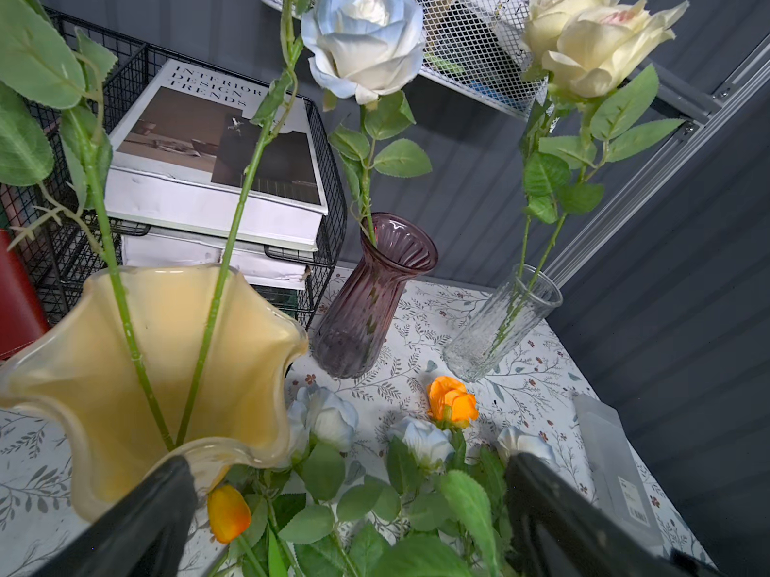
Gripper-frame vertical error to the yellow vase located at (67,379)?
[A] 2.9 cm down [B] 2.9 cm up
A
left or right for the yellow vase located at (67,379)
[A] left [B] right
A
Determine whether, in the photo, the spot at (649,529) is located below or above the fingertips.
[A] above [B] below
B
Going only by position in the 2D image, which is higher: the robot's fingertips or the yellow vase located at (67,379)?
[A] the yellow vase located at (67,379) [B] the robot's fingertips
A
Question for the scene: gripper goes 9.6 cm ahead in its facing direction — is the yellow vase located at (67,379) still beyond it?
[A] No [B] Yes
A
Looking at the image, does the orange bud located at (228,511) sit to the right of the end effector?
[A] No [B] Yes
A
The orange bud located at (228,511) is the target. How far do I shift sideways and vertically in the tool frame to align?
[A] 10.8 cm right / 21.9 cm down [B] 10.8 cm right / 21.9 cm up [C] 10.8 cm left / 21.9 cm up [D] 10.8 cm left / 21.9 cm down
D
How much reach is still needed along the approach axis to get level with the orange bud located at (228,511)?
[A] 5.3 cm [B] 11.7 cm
B
